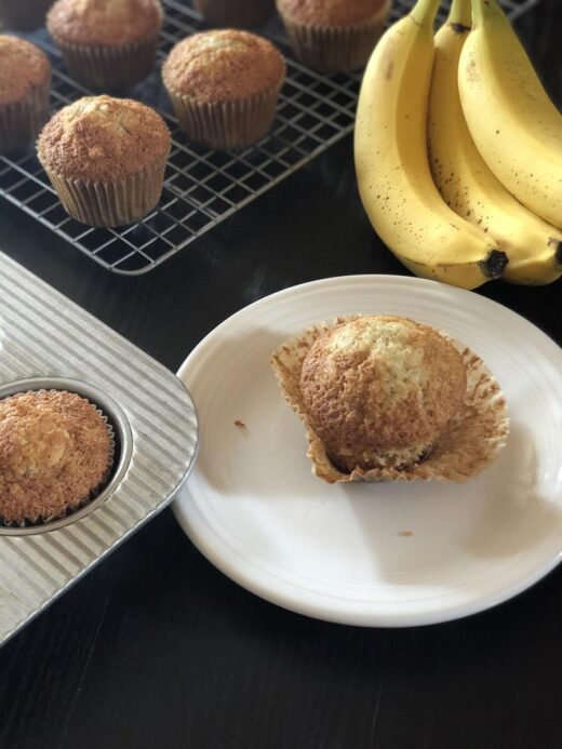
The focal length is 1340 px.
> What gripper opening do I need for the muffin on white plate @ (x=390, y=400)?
Approximately 70 mm
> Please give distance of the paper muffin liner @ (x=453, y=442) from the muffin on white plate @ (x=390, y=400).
Approximately 45 mm
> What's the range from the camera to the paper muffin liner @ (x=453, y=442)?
Approximately 586 mm
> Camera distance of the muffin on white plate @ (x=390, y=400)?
Approximately 559 mm
